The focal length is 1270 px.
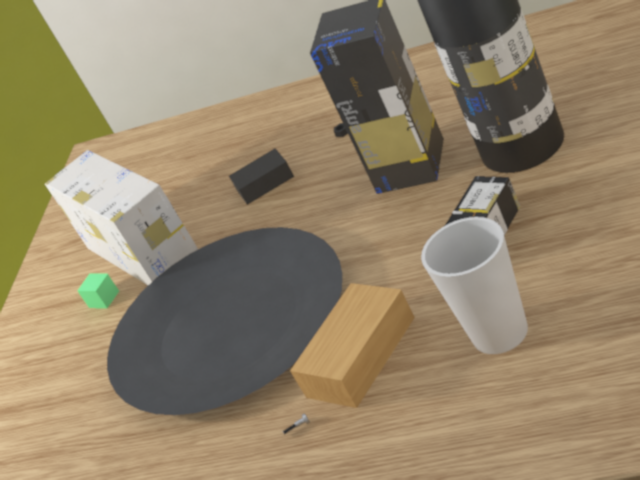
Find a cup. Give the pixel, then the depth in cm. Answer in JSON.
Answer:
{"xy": [480, 287], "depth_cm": 103.1}

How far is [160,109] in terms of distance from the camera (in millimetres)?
1796

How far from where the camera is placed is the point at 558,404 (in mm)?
1018

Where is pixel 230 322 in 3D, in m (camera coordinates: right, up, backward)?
(-0.089, -0.082, -1.261)

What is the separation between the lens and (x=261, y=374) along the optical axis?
46.01 inches

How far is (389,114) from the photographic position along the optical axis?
1.262 m

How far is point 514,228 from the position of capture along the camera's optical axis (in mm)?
1204

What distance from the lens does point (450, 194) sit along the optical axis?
1.284 meters

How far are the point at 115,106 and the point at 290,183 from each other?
0.481 metres

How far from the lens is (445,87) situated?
1439 mm

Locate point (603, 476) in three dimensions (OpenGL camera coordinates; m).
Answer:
(0.211, -0.176, -0.947)

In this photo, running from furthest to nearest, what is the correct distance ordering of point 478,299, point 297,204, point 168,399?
1. point 297,204
2. point 168,399
3. point 478,299

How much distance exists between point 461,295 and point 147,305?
0.410m

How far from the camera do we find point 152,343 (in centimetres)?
128.1

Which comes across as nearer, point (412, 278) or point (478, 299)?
point (478, 299)

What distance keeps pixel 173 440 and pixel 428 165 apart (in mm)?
380

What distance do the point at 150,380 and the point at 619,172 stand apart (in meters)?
0.492

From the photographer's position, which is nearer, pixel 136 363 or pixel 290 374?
pixel 290 374
